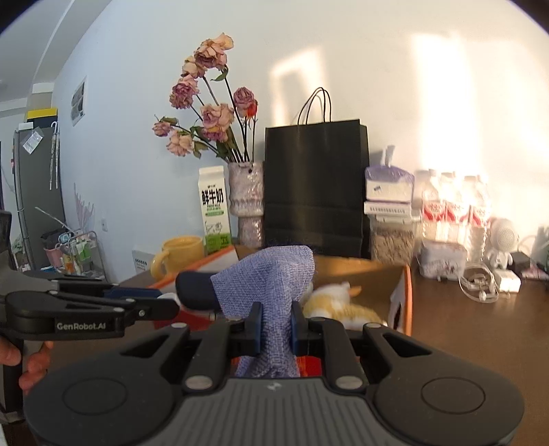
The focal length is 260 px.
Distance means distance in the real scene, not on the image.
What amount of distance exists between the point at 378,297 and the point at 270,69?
2.286ft

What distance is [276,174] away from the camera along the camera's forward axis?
2.048ft

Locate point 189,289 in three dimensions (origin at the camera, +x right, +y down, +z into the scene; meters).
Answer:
(-0.106, 0.051, 0.300)

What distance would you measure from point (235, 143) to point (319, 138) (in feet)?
0.732

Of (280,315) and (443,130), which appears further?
(443,130)

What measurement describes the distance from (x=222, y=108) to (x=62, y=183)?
2456 mm

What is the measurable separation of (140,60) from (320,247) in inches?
50.76

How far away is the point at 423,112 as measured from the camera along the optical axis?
0.485m

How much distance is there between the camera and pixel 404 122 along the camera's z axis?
520mm

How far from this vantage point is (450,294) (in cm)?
39.5

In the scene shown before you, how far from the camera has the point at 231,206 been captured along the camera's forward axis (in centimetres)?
69.5

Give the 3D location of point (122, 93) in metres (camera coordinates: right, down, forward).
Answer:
(-0.852, -0.858, 1.036)

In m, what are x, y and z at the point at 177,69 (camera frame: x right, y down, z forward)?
(-0.407, -0.744, 0.817)

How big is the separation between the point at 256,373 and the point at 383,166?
483mm

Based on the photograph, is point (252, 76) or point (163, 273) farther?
point (252, 76)

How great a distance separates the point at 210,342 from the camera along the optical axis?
76 millimetres

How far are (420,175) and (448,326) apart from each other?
0.381 m

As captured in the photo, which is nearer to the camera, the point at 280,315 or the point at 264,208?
the point at 280,315

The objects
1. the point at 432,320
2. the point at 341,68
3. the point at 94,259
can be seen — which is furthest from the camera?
the point at 94,259

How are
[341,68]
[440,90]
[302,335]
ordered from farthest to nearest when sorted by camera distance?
[341,68], [440,90], [302,335]

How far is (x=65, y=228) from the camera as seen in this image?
187.4cm

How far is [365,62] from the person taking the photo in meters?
0.509

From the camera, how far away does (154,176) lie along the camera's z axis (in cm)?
103.4
